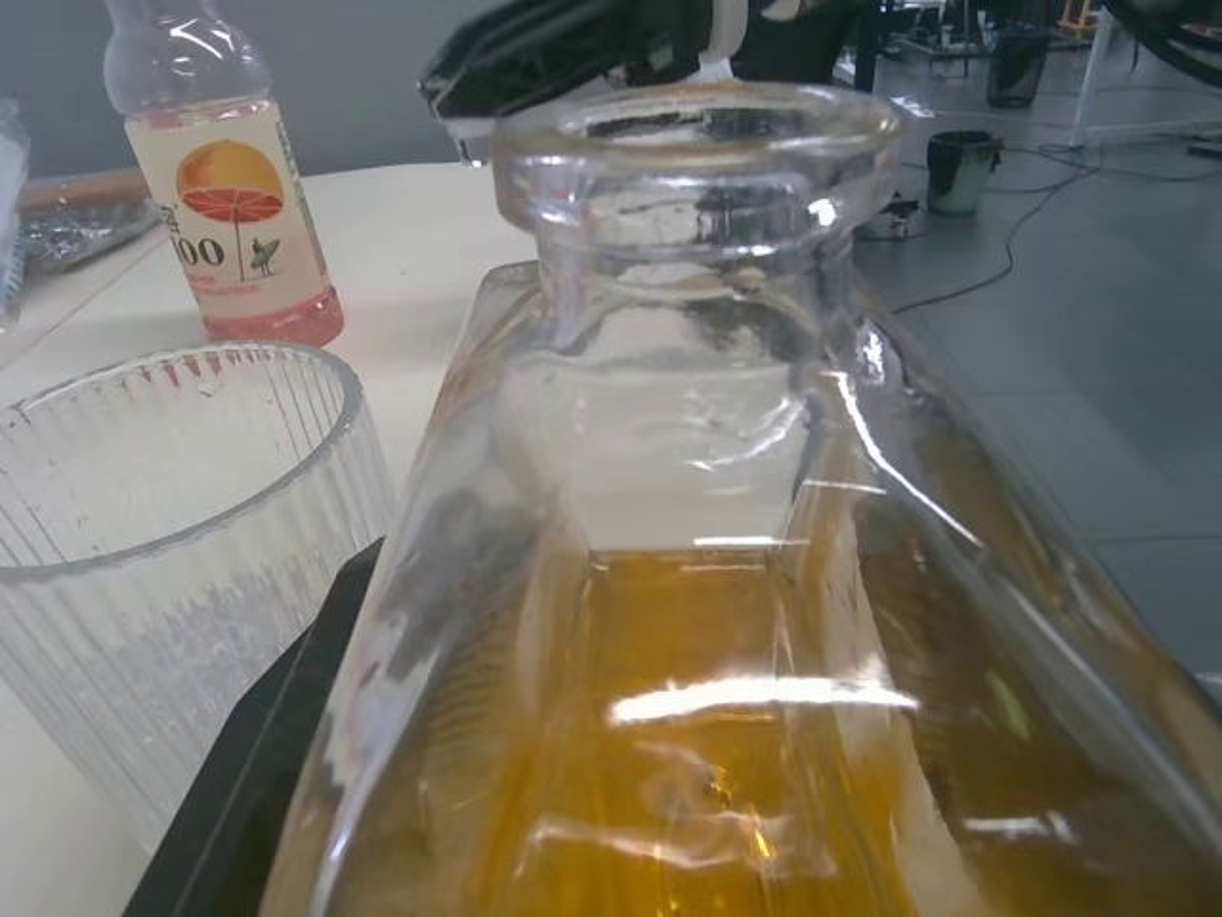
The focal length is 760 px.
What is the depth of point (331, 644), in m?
0.07
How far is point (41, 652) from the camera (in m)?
0.11
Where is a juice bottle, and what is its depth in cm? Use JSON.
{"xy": [188, 85], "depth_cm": 28.9}
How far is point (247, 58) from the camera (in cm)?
29.6
